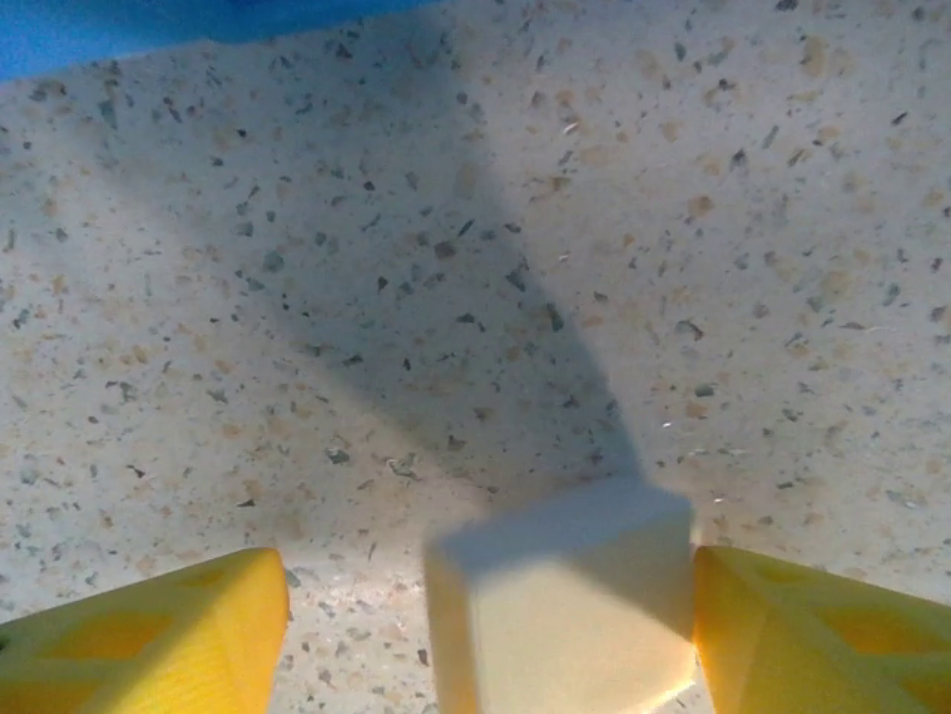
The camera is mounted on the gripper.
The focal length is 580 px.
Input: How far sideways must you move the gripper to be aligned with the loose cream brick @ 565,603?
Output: 0.011 meters right.
